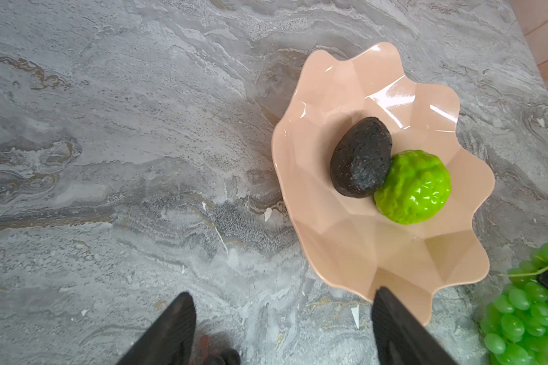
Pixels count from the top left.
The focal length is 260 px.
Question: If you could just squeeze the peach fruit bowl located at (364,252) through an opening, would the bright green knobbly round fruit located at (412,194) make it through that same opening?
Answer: yes

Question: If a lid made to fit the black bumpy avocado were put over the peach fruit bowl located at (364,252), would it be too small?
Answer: yes

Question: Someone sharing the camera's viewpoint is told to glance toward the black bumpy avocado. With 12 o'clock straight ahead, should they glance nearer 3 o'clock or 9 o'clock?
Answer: 3 o'clock

